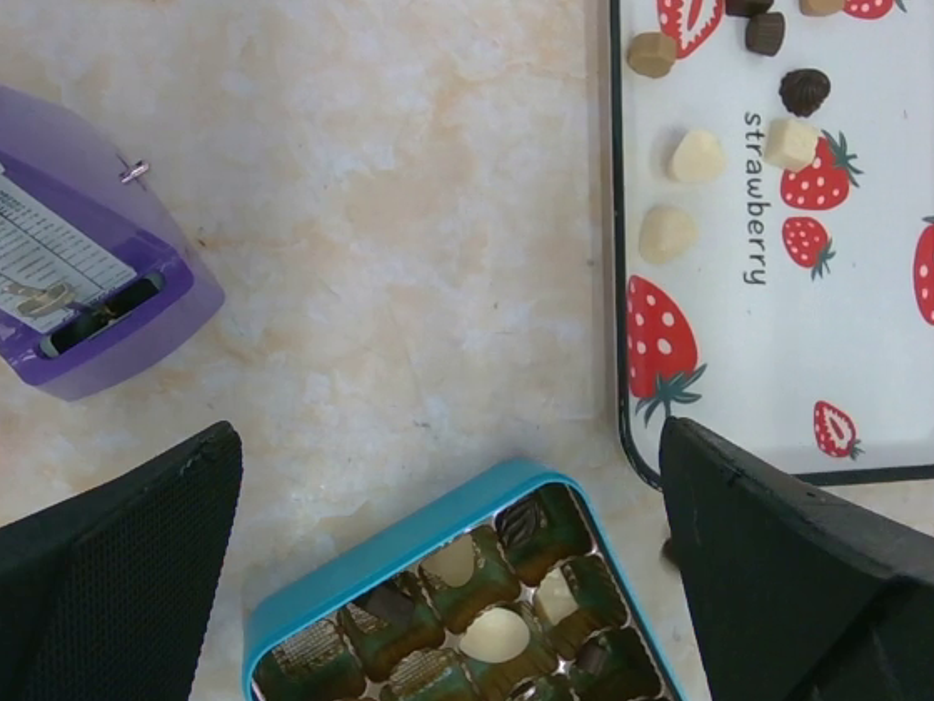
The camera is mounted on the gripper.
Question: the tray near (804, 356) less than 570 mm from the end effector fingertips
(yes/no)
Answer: yes

